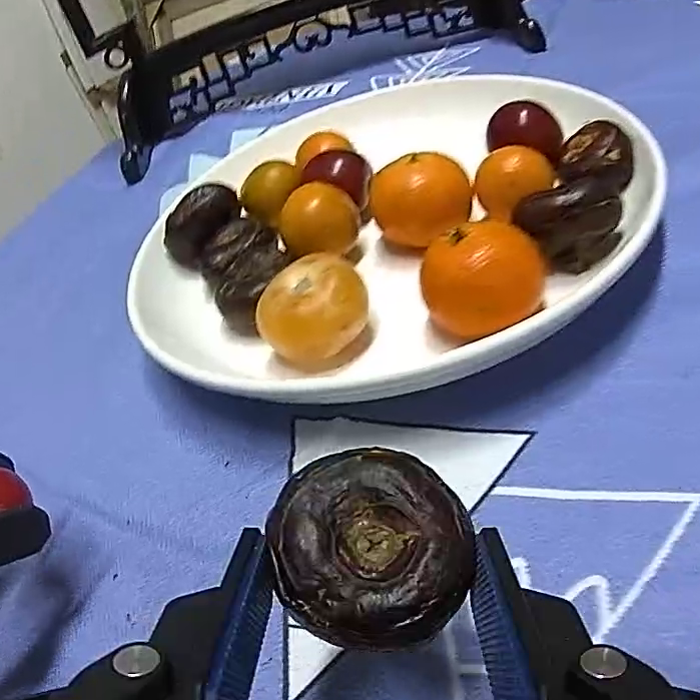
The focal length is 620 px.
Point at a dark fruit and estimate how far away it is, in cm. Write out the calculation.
Pixel: (371, 541)
Edges: (354, 449), (391, 648)
Size in pixels = sqrt((391 - 354)^2 + (648 - 449)^2) = 202 px
Actual size: about 4.1 cm
Distance from the camera = focal length * actual size / size in pixels = 620 * 4.1 / 202 = 12.6 cm
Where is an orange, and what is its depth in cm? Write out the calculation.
Pixel: (421, 193)
Edges: (378, 224), (462, 168)
Size in pixels = sqrt((462 - 378)^2 + (224 - 168)^2) = 101 px
Actual size: about 4.4 cm
Distance from the camera = focal length * actual size / size in pixels = 620 * 4.4 / 101 = 27.0 cm
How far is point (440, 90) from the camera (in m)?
0.350
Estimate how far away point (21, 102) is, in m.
1.184
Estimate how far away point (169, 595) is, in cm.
19.4
